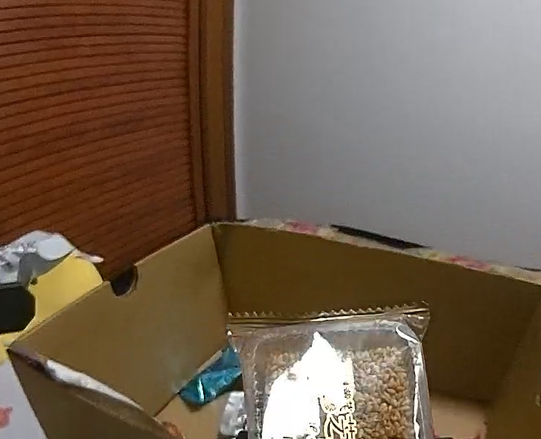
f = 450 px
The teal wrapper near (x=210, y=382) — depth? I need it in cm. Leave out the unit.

37.0

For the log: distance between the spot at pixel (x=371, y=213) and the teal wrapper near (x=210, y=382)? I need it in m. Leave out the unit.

1.892

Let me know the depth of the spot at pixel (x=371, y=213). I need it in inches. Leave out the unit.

85.7

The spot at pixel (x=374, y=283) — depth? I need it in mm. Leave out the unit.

361

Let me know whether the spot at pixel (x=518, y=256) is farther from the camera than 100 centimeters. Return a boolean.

True

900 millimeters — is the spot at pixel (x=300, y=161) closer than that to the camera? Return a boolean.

False

